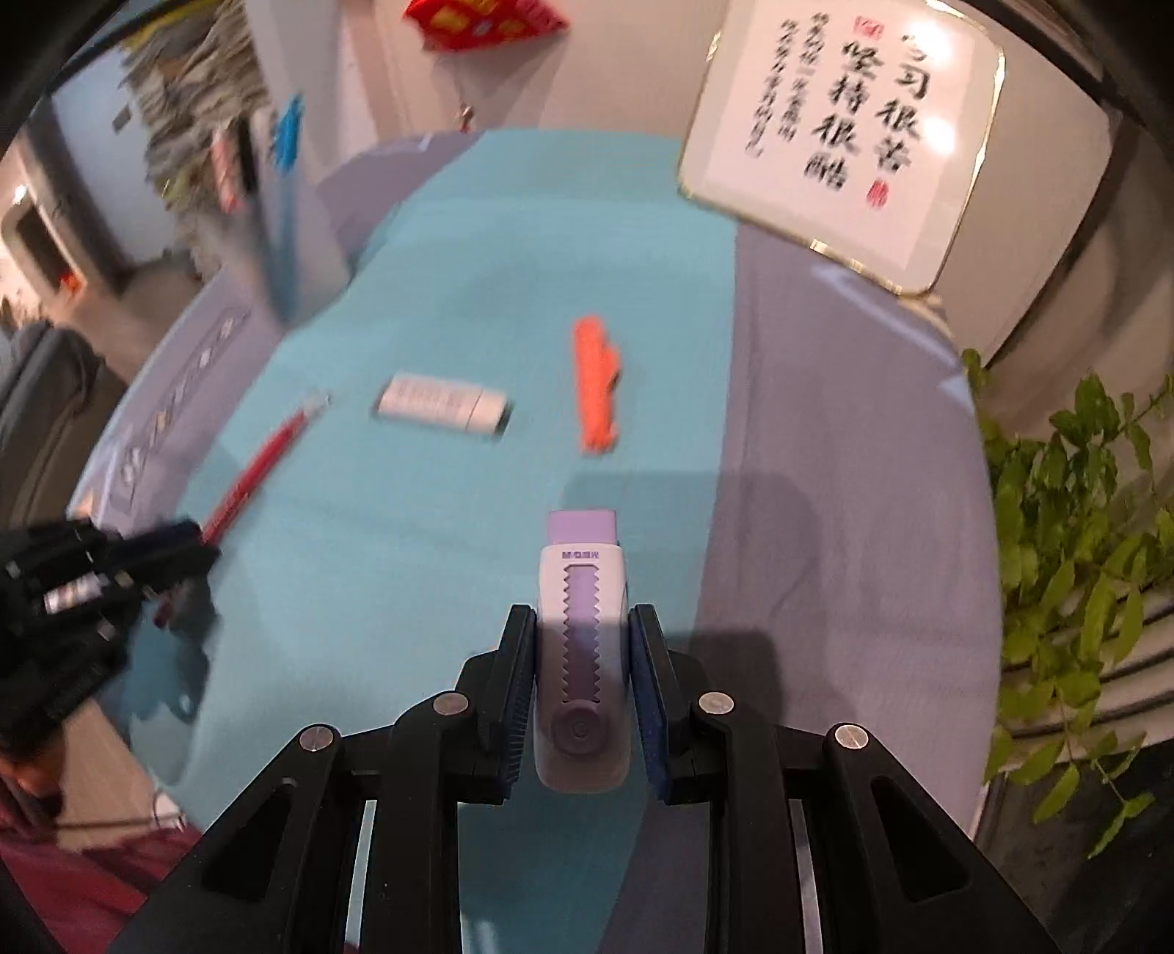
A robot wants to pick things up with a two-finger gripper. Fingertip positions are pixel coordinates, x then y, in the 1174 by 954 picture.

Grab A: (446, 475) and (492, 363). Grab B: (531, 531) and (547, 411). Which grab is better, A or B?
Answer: A

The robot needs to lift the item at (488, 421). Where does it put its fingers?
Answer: [[422, 447], [460, 372]]

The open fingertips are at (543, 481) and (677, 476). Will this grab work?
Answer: No

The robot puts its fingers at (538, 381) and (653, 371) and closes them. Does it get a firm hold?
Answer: Yes

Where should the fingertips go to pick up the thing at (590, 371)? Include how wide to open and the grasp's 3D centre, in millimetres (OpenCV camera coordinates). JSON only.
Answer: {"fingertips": [[550, 385], [642, 381]], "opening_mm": 39, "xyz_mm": [5, -50, 185]}

